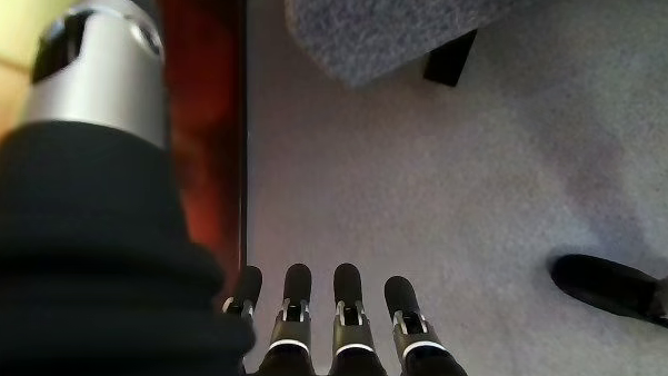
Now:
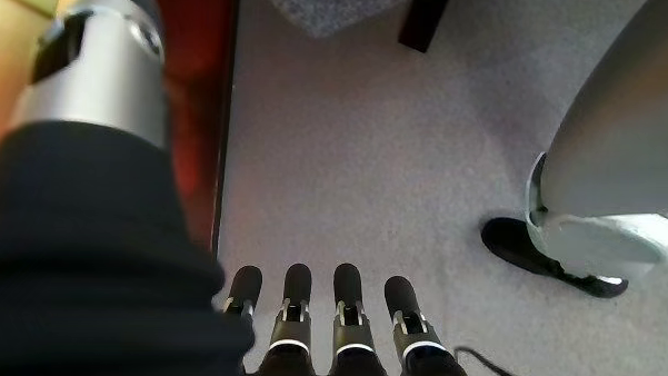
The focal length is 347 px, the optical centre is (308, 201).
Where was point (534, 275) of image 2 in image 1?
[618, 317]
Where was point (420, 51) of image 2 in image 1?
[449, 85]
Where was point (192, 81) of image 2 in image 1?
[209, 132]
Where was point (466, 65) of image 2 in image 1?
[501, 95]
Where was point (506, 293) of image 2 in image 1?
[590, 340]
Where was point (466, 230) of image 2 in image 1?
[531, 271]
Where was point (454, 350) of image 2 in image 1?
out of view
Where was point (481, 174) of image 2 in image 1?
[538, 208]
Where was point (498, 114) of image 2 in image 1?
[546, 143]
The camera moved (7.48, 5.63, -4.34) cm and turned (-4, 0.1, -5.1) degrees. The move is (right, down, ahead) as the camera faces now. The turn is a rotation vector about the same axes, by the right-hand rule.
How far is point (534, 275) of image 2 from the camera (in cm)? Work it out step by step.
Same point in image 1: (618, 317)
Lens distortion: too large to triangulate
Estimated depth ≈ 59.6 cm
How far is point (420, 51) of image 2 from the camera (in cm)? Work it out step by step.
Same point in image 1: (449, 85)
Lens distortion: small
With the camera's turn undone = (449, 85) rotated by (4, -0.1, 5.1) degrees = (463, 71)
Shift in x = 463 - 420 = 43 px
Pixels from centre = 463 - 308 = 155 px
Depth = (focal length * move right - pixels from centre * move ahead) / shift = (347 * 7.48 - 155 * (-4.34)) / 43 = (2595.56 - (-672.7)) / 43 = 3268.26 / 43 = 76.0 cm
